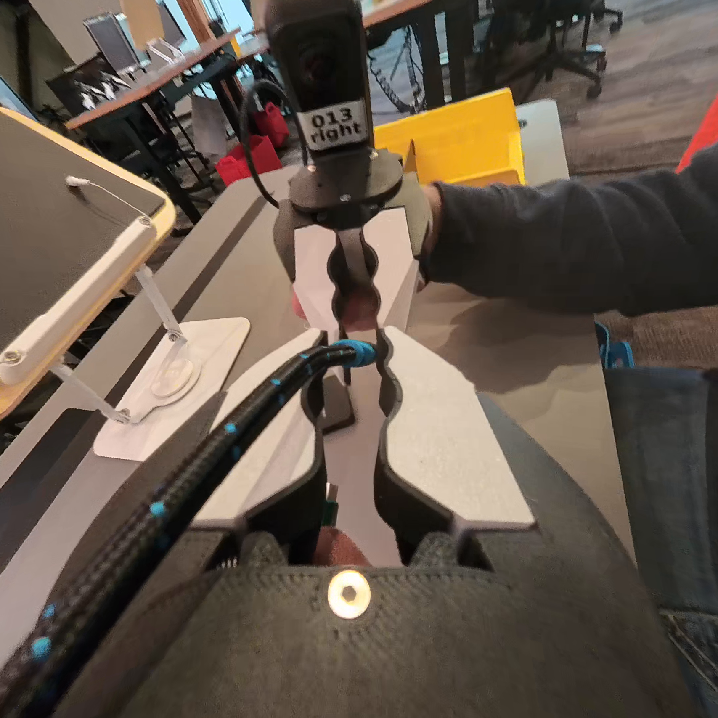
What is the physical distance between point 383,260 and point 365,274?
4.7cm

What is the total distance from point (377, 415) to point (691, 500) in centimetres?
24.0

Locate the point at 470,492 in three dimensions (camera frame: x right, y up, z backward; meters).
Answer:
(0.022, -0.026, -0.067)

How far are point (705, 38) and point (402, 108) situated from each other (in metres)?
1.729

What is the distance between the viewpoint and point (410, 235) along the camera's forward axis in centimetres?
18.4

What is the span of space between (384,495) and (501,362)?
0.965 feet

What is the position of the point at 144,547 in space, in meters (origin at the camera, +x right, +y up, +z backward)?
(-0.037, -0.032, -0.057)

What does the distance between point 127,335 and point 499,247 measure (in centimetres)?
61.0

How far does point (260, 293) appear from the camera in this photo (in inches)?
21.17

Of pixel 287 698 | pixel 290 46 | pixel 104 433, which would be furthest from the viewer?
pixel 104 433

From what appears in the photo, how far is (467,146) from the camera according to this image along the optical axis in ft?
1.665

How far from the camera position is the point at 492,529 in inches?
2.43

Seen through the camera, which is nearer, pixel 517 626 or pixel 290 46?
pixel 517 626

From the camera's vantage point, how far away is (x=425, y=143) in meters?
0.518

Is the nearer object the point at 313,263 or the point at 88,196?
the point at 313,263

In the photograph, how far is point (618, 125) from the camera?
1.741 metres

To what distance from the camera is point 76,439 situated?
459mm

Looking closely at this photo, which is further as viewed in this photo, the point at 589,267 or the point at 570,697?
the point at 589,267

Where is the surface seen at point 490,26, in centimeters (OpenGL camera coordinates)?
(77.6, 196.7, -202.4)

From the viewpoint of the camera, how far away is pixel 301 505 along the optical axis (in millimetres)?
70

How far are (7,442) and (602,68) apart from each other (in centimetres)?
381.4

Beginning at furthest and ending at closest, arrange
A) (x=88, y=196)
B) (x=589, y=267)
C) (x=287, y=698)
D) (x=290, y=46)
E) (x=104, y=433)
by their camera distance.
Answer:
1. (x=104, y=433)
2. (x=88, y=196)
3. (x=589, y=267)
4. (x=290, y=46)
5. (x=287, y=698)

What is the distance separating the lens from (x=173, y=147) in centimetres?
251.8
